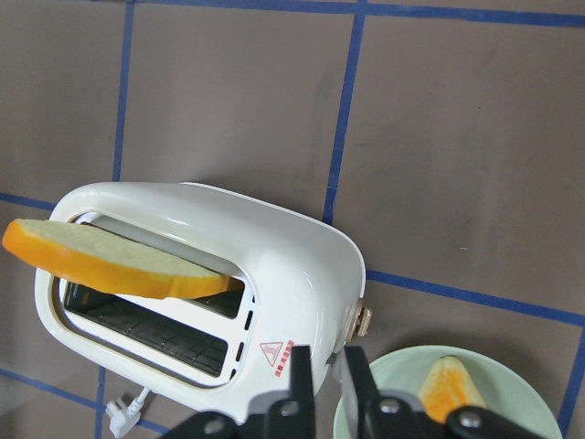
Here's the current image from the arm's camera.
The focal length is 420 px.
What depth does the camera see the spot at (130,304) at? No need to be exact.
Roughly 35 cm from the viewpoint.
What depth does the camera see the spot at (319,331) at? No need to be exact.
Roughly 25 cm from the viewpoint.
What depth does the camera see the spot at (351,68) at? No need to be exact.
Roughly 39 cm from the viewpoint.
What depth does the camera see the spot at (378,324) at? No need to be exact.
Roughly 41 cm from the viewpoint.
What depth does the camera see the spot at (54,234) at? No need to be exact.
Roughly 22 cm from the viewpoint.
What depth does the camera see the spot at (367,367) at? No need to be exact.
Roughly 14 cm from the viewpoint.
